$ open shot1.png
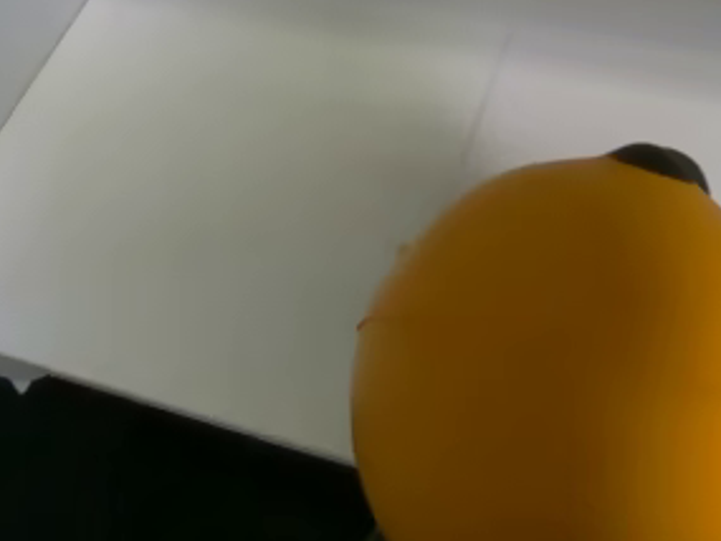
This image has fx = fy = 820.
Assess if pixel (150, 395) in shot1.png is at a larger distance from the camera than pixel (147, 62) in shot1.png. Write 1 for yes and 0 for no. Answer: 0
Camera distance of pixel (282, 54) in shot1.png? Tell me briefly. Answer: Estimated at 28.9 cm.
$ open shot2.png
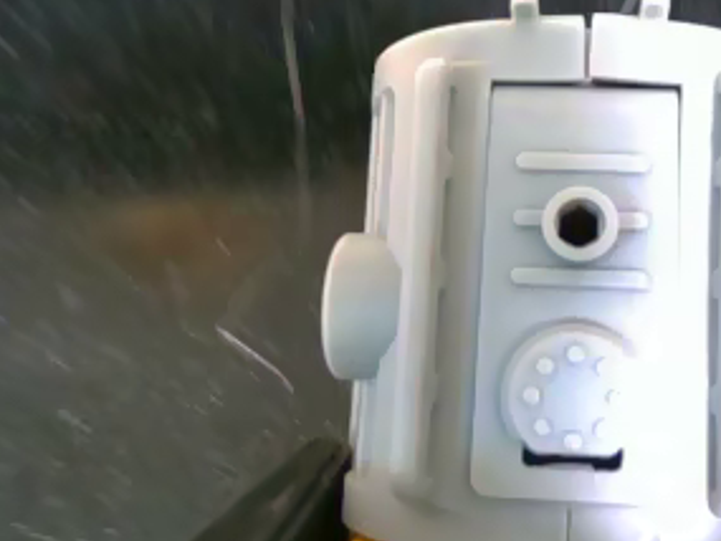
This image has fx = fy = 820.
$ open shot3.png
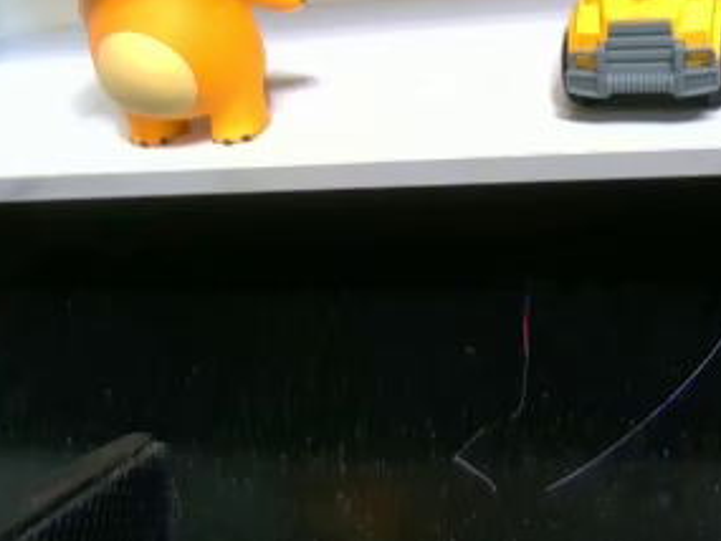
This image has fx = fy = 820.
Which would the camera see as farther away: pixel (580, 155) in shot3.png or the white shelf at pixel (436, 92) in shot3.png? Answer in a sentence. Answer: My answer is the white shelf at pixel (436, 92) in shot3.png.
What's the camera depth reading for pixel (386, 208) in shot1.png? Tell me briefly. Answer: About 25.1 cm from the camera.
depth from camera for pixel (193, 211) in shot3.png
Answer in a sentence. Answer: Pixel (193, 211) in shot3.png sits about 52.6 cm away.
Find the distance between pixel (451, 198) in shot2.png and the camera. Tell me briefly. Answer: 8.2 cm, roughly.
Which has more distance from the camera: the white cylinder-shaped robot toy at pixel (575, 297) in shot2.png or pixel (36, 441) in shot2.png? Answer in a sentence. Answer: Pixel (36, 441) in shot2.png is the farther one.
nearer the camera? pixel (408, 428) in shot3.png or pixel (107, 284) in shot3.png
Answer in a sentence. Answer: That would be pixel (408, 428) in shot3.png.
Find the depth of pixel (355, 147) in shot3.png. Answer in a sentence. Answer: Pixel (355, 147) in shot3.png sits about 32.6 cm away.
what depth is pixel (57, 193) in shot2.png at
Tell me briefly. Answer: Close to 23.8 cm.
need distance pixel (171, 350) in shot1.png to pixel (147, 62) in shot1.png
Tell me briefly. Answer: Approximately 11.2 cm.
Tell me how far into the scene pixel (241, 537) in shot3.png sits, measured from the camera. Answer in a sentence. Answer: Pixel (241, 537) in shot3.png sits about 30.7 cm away.
